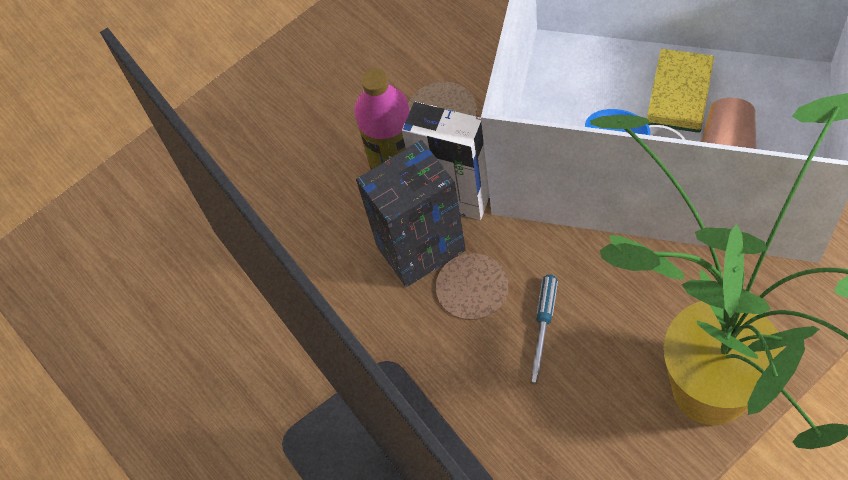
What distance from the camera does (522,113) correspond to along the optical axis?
1488 mm

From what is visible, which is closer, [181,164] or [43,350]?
[181,164]

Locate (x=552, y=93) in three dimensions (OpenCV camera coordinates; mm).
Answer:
(171, -195, 1498)

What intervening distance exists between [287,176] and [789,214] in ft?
2.076

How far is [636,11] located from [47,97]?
139.6 cm

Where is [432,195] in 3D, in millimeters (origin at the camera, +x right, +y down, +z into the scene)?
(9, -49, 1252)

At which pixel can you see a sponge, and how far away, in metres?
(680, 90), 1.449 metres

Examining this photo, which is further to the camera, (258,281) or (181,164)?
(258,281)

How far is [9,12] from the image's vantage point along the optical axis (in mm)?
2490

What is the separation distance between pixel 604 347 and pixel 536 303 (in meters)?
0.098

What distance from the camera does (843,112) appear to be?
1.009m

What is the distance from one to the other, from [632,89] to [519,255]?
11.19 inches

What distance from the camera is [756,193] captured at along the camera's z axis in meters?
1.243

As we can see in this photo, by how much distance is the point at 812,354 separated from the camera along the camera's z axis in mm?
1295

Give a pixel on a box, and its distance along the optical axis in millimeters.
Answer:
(413, 212), 1257 millimeters

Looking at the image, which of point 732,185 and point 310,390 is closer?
point 732,185

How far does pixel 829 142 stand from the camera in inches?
54.32

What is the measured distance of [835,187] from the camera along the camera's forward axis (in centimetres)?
119.8

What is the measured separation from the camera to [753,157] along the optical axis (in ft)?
3.879
